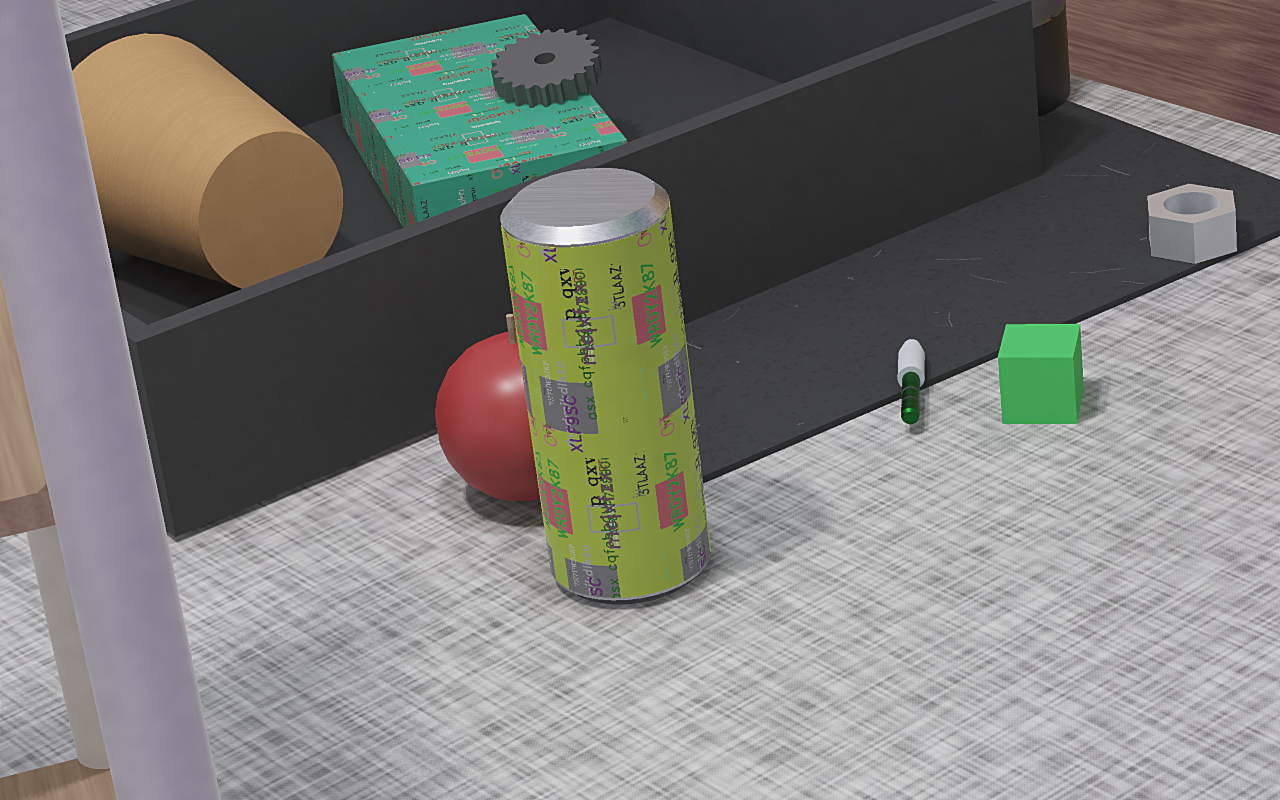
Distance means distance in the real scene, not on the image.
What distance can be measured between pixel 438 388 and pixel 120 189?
17.7 centimetres

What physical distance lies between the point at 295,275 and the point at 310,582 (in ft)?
0.360

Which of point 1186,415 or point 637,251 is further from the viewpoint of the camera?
point 1186,415

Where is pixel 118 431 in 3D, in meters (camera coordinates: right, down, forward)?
(-0.102, 0.006, 0.633)

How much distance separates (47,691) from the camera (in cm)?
103.8

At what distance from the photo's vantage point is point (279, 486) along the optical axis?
1.135 metres

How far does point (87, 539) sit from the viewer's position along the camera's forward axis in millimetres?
641

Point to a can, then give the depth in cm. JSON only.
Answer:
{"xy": [607, 383], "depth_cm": 100.6}

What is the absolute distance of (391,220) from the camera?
1.334 m

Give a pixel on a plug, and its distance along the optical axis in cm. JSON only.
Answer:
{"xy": [911, 379], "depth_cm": 114.2}

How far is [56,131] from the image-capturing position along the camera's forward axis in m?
0.604

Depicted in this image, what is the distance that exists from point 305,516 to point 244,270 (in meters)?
0.151

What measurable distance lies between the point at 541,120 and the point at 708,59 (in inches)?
6.36

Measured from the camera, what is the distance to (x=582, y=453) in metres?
1.018

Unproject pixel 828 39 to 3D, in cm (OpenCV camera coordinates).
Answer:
(8.0, -15.4, 138.1)

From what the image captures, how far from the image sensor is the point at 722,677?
100.0 centimetres

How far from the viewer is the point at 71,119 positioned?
60.7 cm

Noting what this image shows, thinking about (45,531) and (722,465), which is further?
(722,465)

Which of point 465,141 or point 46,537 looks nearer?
point 46,537
